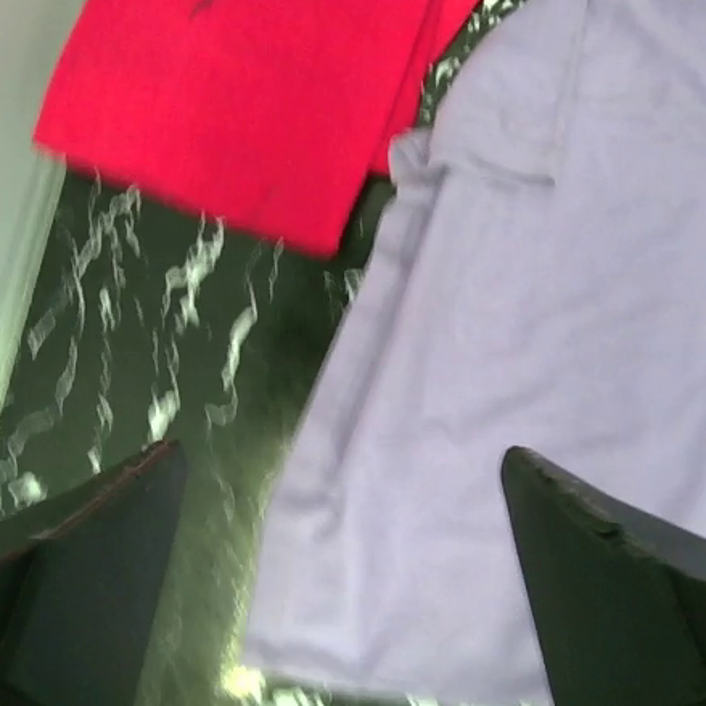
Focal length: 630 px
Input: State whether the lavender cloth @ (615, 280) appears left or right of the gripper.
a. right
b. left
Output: a
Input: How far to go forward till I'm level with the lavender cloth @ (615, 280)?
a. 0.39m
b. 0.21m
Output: b
